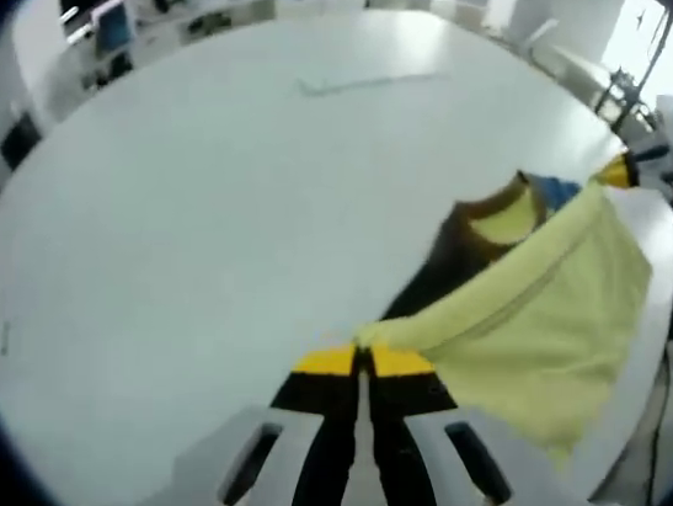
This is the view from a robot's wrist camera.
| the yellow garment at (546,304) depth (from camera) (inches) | 5.9 |
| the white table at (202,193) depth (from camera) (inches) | 8.5 |
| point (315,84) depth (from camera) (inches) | 12.1 |
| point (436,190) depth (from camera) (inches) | 8.5 |
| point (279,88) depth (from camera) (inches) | 12.0 |
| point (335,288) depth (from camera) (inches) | 6.9 |
